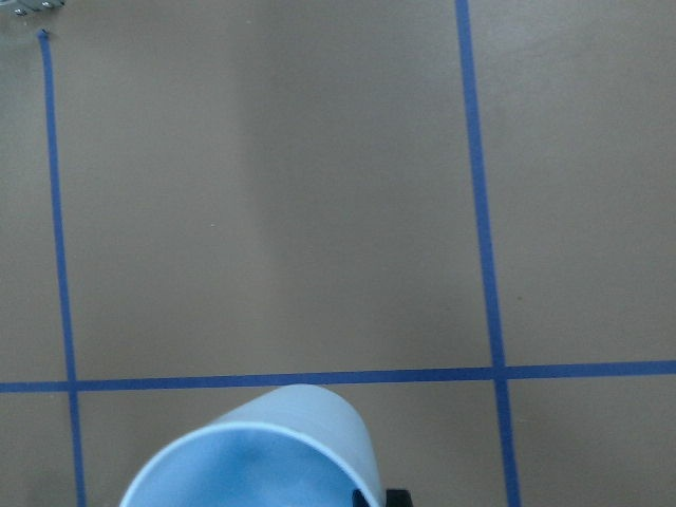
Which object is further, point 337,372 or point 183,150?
point 183,150

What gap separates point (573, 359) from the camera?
14.42 inches

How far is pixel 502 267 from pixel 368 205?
0.383 feet

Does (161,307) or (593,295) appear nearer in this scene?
(593,295)

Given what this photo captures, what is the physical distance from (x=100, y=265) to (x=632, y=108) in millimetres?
467

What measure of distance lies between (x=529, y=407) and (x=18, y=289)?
18.88 inches

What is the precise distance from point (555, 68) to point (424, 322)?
0.22m

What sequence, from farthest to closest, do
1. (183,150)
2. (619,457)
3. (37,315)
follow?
1. (37,315)
2. (183,150)
3. (619,457)

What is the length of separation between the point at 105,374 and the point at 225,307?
0.452 ft

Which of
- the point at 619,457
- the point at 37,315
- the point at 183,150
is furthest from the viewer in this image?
the point at 37,315

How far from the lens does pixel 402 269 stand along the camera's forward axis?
0.40 meters

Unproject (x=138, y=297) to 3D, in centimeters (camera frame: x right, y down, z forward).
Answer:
(-18.3, 4.2, 44.8)

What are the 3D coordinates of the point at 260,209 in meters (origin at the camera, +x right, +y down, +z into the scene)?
(-0.068, -0.037, 0.423)

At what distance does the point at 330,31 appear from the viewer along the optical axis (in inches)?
16.17

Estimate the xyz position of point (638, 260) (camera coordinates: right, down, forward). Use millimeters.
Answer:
(221, 6, 358)

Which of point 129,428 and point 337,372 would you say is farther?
point 129,428

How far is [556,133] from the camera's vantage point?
371 millimetres

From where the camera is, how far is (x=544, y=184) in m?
0.37

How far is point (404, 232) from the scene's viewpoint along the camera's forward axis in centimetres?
39.5

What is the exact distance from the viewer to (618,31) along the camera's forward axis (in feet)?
1.19

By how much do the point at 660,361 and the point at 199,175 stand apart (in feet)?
1.30

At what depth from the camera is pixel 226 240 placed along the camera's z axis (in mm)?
429

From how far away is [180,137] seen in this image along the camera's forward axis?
0.44 metres
